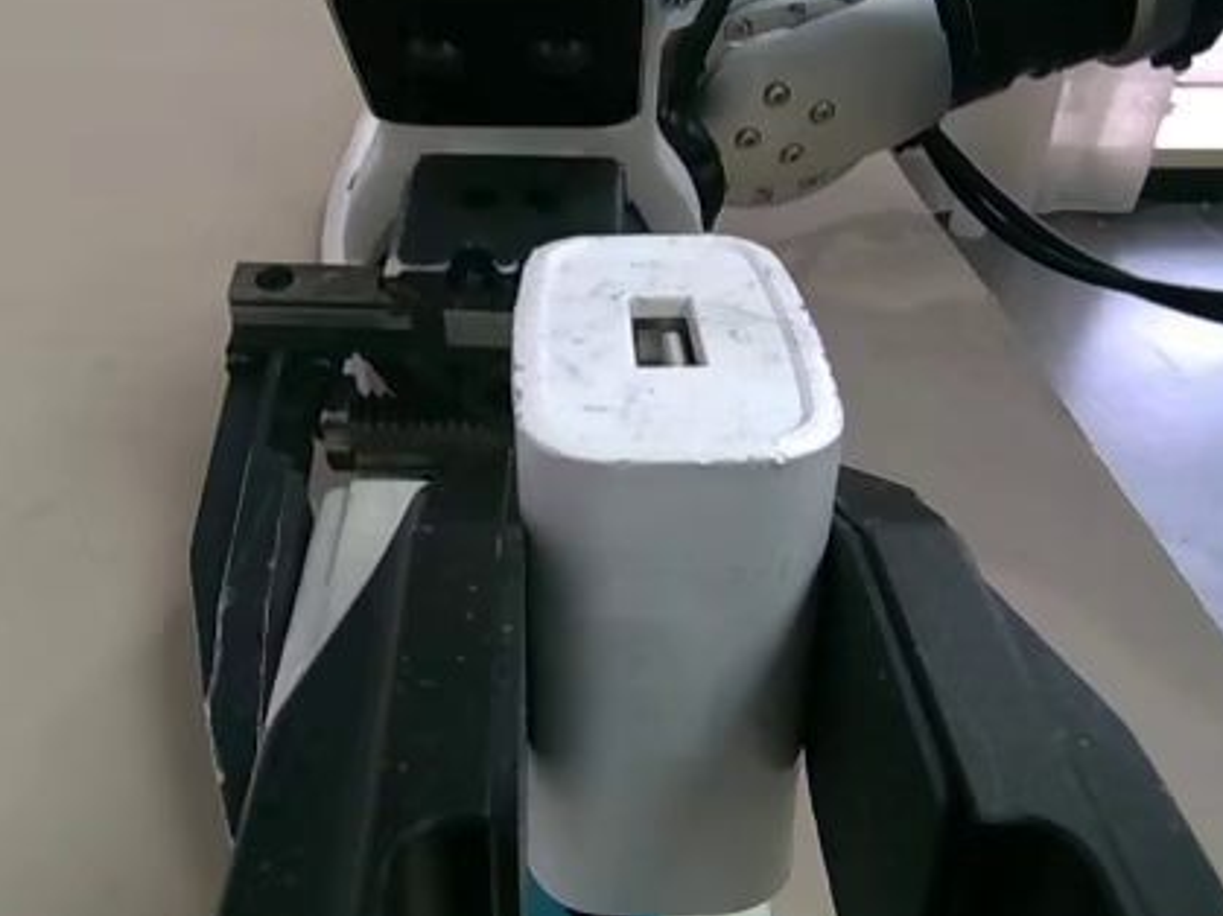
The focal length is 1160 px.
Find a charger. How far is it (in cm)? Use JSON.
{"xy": [675, 567], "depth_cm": 7.8}
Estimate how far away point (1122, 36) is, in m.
0.252
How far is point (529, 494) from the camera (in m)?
0.081
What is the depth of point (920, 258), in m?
0.313
